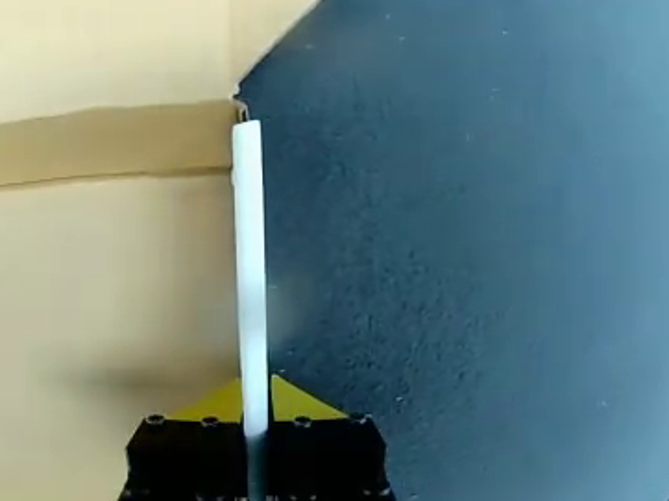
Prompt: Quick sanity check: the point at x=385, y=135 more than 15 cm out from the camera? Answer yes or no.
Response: No

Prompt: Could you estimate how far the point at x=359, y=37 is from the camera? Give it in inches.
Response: 4 in

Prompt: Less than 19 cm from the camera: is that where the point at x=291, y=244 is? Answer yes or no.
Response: Yes

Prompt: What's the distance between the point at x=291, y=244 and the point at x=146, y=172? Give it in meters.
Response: 0.05 m

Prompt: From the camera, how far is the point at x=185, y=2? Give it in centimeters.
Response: 10 cm

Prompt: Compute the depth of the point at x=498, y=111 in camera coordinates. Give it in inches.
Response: 5 in

